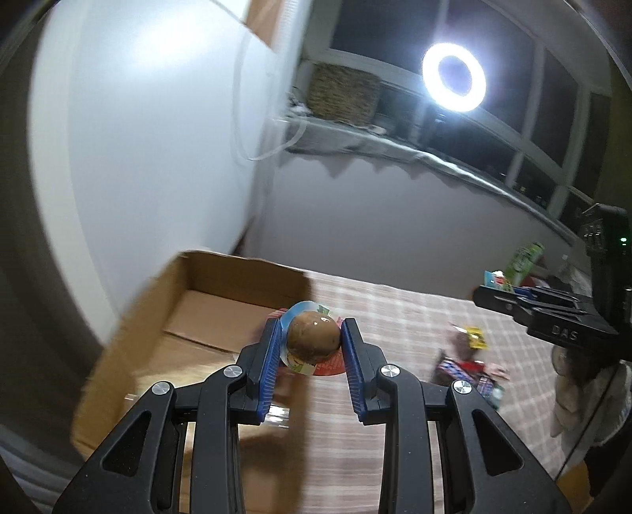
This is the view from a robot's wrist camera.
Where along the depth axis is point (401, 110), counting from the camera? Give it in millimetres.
roughly 1118 millimetres
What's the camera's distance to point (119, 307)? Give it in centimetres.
roughly 18.3 centimetres
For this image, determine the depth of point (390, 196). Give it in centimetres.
roughly 71.7 centimetres
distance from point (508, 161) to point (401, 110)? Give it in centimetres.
roughly 91.6 centimetres
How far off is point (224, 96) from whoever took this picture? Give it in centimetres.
roughly 30.6 centimetres
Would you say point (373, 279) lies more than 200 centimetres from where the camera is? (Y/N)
N
